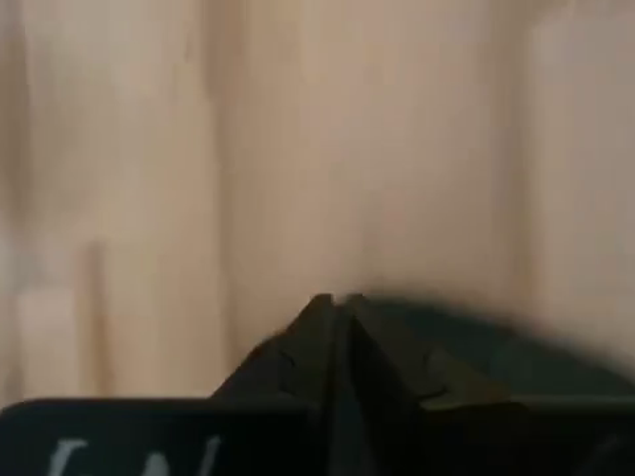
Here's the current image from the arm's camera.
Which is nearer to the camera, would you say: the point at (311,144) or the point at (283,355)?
The point at (283,355).
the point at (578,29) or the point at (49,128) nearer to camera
The point at (578,29).
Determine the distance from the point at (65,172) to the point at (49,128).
1 inch.
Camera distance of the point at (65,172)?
9 inches.
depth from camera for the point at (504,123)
7 inches.
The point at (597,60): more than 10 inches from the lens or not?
No.
